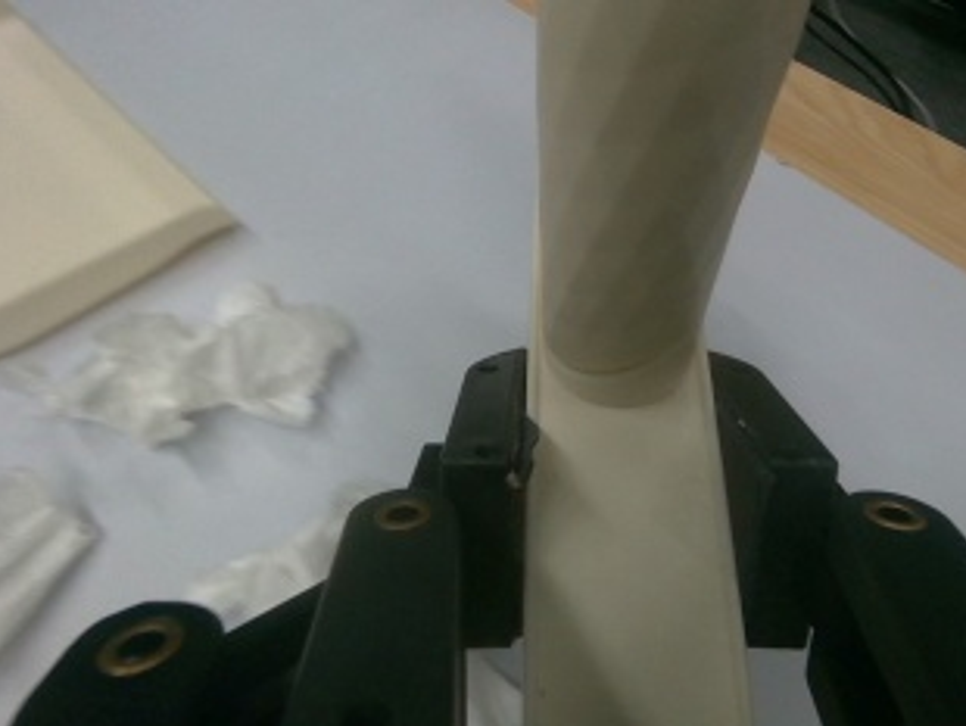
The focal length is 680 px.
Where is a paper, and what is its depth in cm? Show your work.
Pixel: (169, 369)
Edge pixels: (19, 388), (346, 345)
Size in the image = √((346 - 19)² + (388 - 345)²) = 330 px
Physical size ≈ 9.1 cm
Depth = focal length · physical size / size in the image = 680 · 9.1 / 330 = 18.8 cm
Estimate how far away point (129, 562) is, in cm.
16.5
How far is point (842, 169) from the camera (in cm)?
28.8
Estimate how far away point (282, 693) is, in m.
0.064
